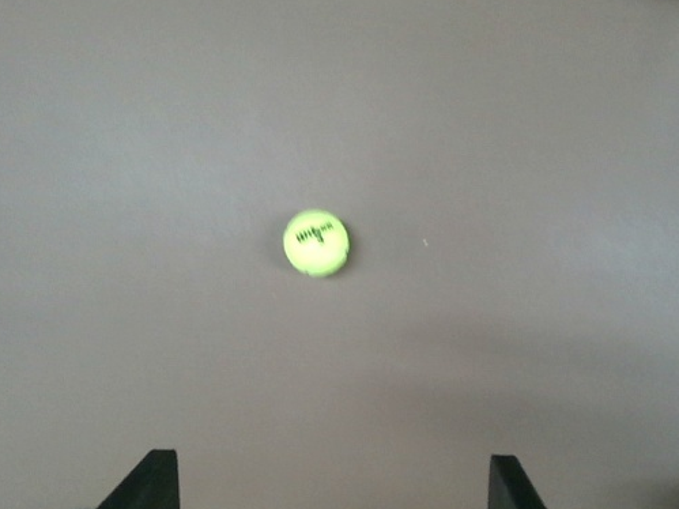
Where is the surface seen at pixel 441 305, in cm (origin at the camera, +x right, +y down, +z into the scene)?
(11.8, 5.9, 60.3)

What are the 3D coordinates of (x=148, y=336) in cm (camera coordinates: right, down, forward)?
(-22.0, 9.6, 61.6)

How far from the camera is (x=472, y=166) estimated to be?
1.971 ft

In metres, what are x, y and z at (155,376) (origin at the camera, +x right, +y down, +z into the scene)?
(-0.213, 0.142, 0.616)

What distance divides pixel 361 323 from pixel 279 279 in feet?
0.349

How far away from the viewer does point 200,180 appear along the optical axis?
61.3 centimetres

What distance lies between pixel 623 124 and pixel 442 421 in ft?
1.316

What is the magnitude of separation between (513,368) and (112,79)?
0.565 m

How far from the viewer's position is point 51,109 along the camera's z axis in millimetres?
620

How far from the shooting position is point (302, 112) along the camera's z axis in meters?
0.608

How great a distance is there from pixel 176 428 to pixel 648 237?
59.4 centimetres

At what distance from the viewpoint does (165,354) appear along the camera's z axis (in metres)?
0.616

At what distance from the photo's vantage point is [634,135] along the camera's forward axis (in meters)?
0.593

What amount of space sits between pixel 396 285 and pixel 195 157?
271mm

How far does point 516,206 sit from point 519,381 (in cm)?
20.4

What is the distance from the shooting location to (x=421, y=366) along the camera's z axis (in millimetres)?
604

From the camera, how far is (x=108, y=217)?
61.8 cm

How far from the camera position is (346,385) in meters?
0.607
